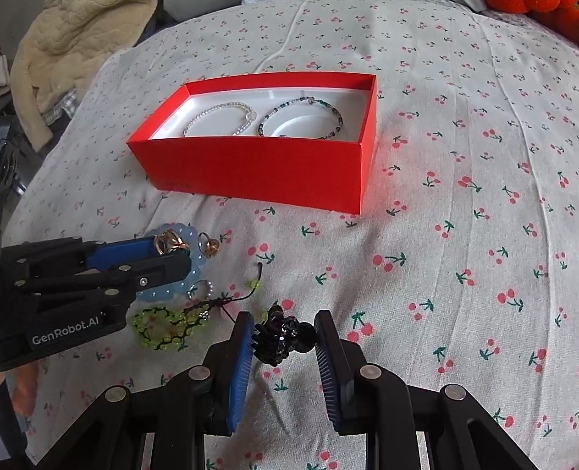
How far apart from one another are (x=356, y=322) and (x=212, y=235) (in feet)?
0.380

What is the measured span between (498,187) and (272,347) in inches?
7.31

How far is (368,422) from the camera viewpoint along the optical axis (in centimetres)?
6.3

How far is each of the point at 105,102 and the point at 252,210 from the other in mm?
561

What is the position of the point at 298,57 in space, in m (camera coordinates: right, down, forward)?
(0.011, -0.219, 0.299)

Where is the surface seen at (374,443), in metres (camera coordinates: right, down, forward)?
(0.020, 0.048, 0.050)

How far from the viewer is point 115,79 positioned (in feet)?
1.685

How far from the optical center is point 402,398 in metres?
0.063

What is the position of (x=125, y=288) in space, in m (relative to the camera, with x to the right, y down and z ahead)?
(-0.081, 0.026, 0.121)

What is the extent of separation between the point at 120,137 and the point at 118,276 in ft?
0.887

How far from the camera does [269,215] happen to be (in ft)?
0.623

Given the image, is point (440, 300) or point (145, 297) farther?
point (145, 297)

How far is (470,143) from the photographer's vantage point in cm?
19.1

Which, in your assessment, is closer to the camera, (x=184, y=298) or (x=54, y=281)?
(x=54, y=281)

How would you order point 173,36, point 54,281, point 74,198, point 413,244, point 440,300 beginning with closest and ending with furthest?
point 54,281, point 440,300, point 413,244, point 74,198, point 173,36

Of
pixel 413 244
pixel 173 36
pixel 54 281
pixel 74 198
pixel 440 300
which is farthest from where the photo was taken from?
pixel 173 36

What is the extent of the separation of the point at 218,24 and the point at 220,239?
45.6cm

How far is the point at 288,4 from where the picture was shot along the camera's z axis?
374 mm

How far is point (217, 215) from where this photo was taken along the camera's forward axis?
0.670ft

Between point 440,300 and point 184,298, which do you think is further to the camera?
point 184,298

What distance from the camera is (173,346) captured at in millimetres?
150

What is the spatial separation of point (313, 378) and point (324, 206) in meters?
0.106

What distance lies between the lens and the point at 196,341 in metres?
0.150
